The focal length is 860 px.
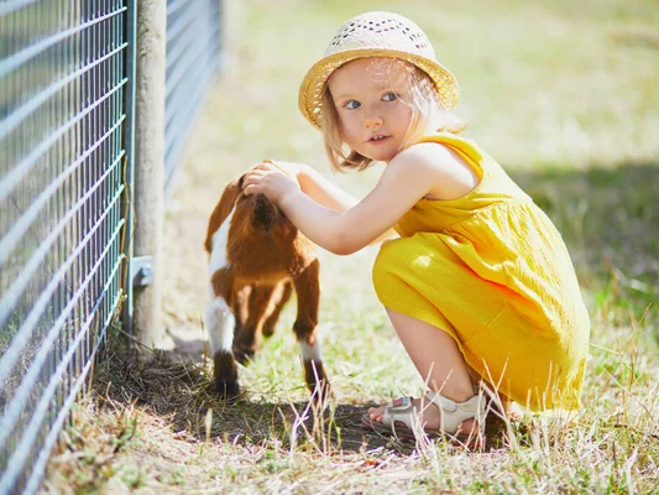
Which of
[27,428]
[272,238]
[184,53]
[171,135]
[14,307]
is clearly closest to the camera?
[27,428]

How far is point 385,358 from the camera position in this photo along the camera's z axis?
11.7 ft

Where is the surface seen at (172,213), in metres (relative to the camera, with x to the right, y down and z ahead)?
(-0.94, -0.20, 5.15)

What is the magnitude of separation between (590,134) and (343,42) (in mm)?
5242

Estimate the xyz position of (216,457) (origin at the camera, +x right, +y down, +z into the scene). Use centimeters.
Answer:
(-32, 60, 246)

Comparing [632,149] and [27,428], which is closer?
[27,428]

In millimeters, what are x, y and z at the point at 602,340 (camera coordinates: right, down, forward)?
(1177, 402, 3695)

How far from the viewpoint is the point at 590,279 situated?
4569 millimetres

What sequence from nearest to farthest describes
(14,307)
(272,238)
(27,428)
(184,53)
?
1. (27,428)
2. (14,307)
3. (272,238)
4. (184,53)

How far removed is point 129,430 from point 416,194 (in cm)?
107

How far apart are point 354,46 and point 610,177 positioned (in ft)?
13.7

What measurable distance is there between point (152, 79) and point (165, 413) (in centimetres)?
118

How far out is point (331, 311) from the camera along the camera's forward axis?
13.4 ft

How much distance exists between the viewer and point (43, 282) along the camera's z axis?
2.16 meters

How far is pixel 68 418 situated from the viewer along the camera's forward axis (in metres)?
2.14

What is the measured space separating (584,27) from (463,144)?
9914 mm

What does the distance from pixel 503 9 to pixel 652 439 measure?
1112 cm

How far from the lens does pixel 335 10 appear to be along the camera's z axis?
1205cm

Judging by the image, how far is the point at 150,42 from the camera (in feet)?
9.96

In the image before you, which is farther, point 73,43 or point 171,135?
point 171,135

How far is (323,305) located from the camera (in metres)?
4.16

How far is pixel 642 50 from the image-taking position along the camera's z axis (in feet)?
34.3

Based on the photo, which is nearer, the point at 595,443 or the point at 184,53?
the point at 595,443
